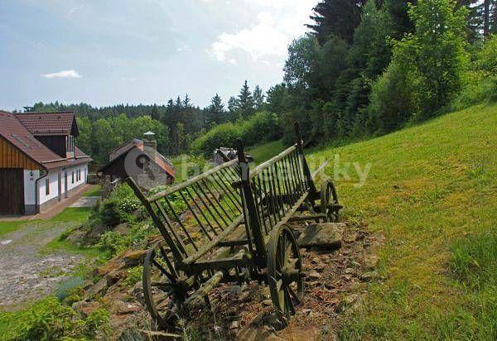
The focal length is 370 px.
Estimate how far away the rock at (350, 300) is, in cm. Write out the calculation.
Edge pixels: (342, 305), (358, 294)
Actual size ~ 21.8 cm
Size in pixels = sqrt((358 - 342)**2 + (305 - 294)**2) = 19 px
Distance = focal length * actual size / size in pixels = 370 * 21.8 / 19 = 424.5 cm
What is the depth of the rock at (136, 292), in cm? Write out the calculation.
Edge pixels: (138, 281), (140, 303)
Actual size ~ 34.8 cm
Size in pixels = sqrt((140 - 138)**2 + (303 - 281)**2) = 22 px
Distance = focal length * actual size / size in pixels = 370 * 34.8 / 22 = 585.3 cm
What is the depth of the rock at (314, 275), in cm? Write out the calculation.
Edge pixels: (305, 275), (320, 274)
Actual size ~ 19.9 cm
Size in pixels = sqrt((320 - 305)**2 + (275 - 274)**2) = 15 px
Distance = focal length * actual size / size in pixels = 370 * 19.9 / 15 = 490.9 cm
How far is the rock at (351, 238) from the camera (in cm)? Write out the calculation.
Edge pixels: (343, 239), (358, 237)
Actual size ~ 25.6 cm
Size in pixels = sqrt((358 - 343)**2 + (239 - 237)**2) = 15 px
Distance = focal length * actual size / size in pixels = 370 * 25.6 / 15 = 631.5 cm
